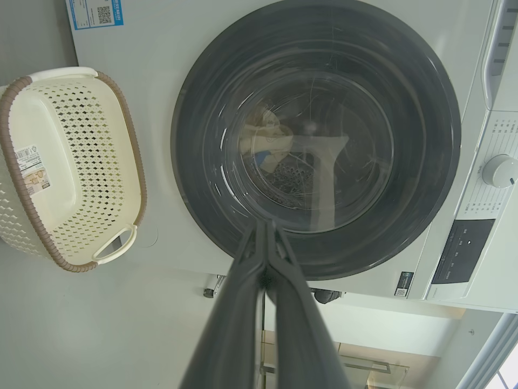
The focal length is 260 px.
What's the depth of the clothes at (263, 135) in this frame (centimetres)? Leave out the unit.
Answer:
55.1
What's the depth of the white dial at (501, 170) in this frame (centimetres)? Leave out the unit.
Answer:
40.2
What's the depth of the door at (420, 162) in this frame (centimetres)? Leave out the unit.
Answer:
41.1
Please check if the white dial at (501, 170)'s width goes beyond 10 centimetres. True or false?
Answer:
False.
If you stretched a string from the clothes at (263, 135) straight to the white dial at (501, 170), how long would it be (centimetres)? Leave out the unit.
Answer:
41.4
